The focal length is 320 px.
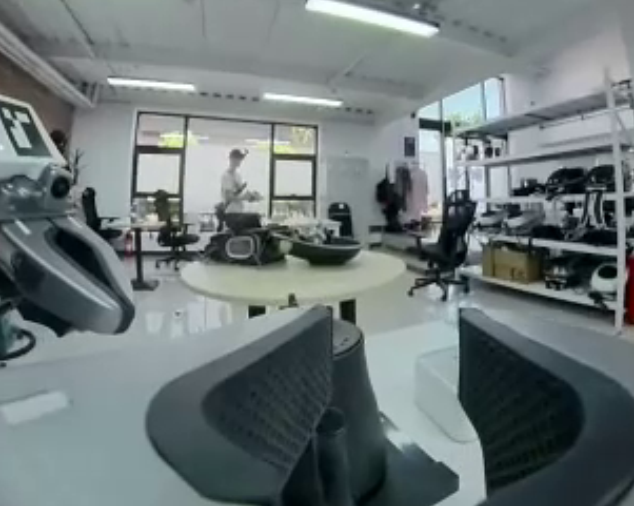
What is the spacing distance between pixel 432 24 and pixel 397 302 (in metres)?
2.71

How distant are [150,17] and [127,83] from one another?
4.479 ft

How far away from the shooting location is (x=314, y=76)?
3926 mm

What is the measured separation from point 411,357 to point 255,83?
4.46 metres

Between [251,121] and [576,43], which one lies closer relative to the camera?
[576,43]

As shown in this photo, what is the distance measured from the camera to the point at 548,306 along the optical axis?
2.48 m

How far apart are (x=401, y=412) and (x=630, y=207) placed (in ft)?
9.84

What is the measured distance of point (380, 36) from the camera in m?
2.85

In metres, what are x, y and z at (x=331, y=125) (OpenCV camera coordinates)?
(0.197, -2.133, 5.133)

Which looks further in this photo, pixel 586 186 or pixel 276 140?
pixel 276 140

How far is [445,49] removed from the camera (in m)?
2.99

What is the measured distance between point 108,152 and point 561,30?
21.619 feet

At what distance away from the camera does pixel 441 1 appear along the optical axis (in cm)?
207.1

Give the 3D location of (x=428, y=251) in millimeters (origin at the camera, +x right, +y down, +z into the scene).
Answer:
(1149, 24, 3244)

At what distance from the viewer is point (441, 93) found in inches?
157.71

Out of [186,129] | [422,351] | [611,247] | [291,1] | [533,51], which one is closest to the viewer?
[422,351]

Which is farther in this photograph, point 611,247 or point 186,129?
point 186,129

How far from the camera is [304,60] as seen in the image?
3633mm

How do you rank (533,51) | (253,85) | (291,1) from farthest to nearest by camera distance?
(253,85), (533,51), (291,1)

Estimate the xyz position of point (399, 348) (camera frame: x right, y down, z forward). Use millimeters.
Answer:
(158, 199, 651)

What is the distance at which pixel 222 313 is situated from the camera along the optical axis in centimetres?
311.5

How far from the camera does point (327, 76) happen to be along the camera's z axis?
3964 mm

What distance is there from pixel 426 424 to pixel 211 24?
12.145 ft
